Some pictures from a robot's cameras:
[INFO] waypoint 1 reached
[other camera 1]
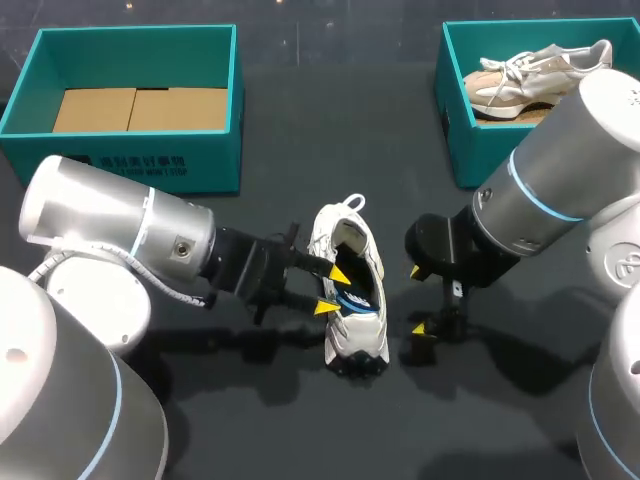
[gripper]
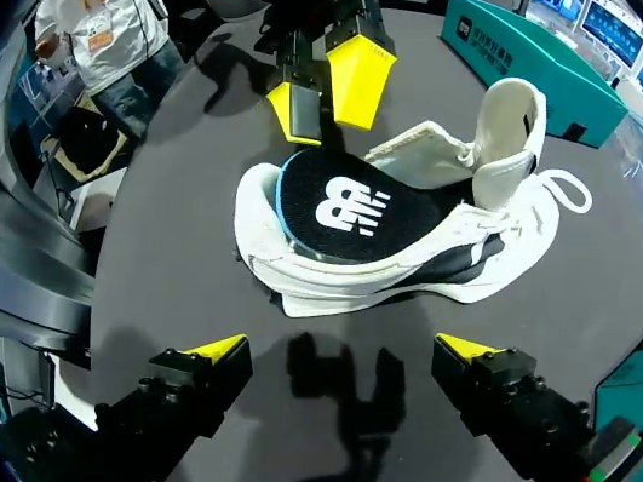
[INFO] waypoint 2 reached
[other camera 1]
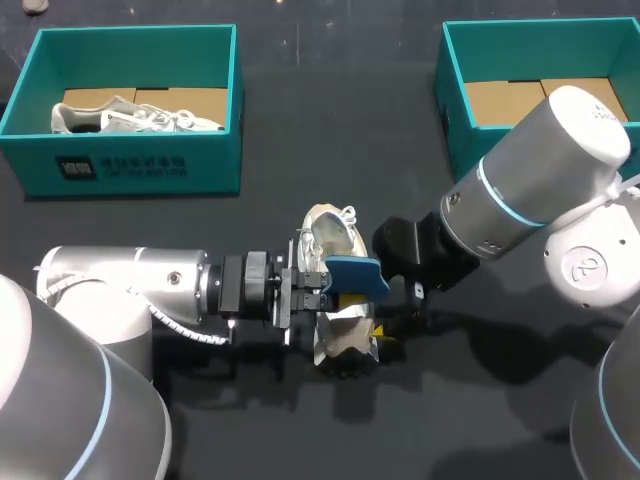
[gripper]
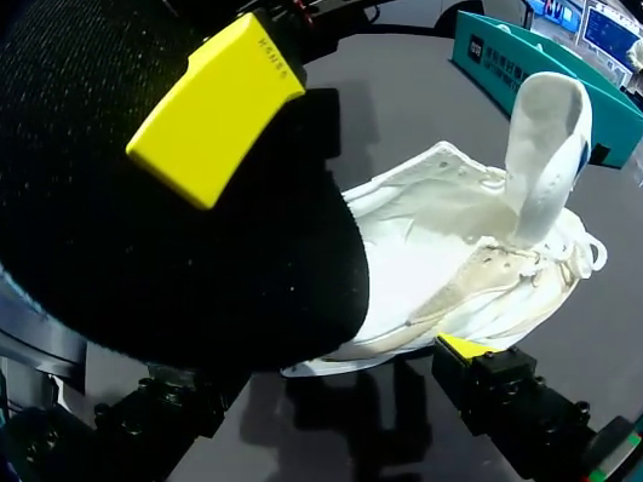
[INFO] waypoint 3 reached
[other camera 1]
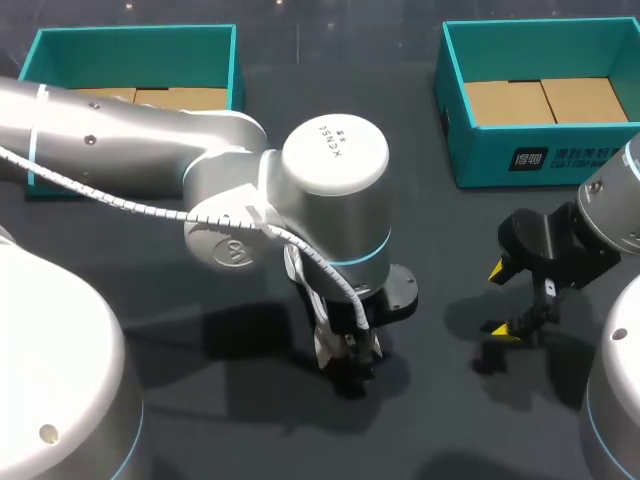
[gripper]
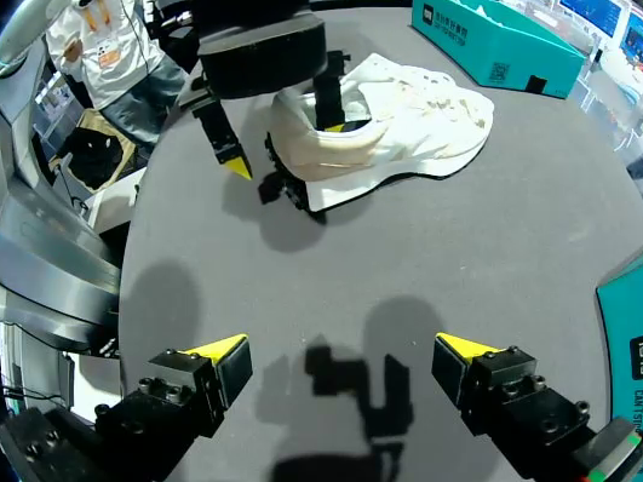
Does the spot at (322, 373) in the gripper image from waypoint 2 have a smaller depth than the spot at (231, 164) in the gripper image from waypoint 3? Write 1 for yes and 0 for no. 1
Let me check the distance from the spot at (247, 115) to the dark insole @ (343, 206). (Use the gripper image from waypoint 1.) Around 10.6 inches
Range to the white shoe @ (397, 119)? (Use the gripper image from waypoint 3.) Around 8.0 inches
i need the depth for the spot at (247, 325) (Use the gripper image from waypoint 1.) Around 8.2 inches
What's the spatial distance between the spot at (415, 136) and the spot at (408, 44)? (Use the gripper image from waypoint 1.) Around 18.6 inches
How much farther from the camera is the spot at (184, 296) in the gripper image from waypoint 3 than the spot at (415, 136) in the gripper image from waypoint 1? 4.7 inches
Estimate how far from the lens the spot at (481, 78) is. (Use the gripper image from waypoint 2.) Around 13.7 inches
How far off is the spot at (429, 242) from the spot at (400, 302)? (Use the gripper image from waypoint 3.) Around 2.7 inches
